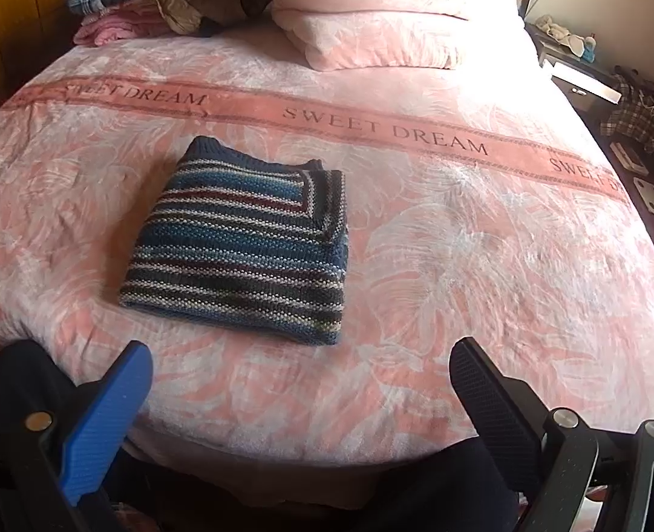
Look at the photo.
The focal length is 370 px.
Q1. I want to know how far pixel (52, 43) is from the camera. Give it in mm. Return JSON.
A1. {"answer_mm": 1526}

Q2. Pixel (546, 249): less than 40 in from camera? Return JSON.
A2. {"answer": true}

